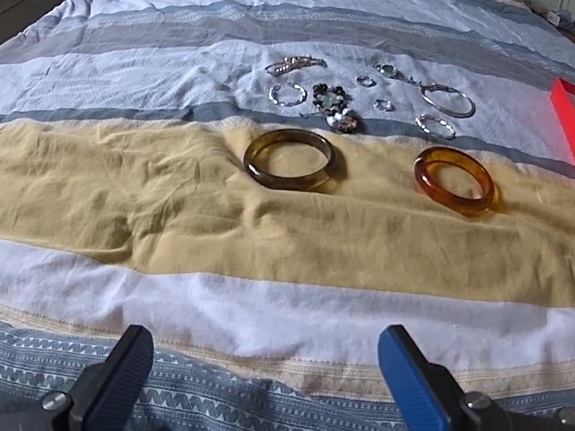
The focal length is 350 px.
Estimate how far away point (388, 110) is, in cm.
33.4
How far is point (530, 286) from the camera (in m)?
0.204
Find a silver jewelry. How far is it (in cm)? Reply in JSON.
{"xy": [276, 89], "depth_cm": 36.3}
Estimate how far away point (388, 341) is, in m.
0.107
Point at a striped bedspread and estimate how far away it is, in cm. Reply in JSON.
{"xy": [71, 195], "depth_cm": 27.3}
